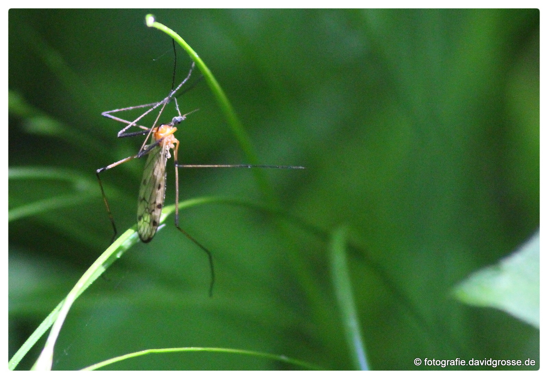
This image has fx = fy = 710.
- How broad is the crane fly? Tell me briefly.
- Roughly 0.028 m.
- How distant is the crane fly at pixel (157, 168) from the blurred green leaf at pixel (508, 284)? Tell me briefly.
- My estimate is 0.048 m.
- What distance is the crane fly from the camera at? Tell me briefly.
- The crane fly sits about 0.097 m away.
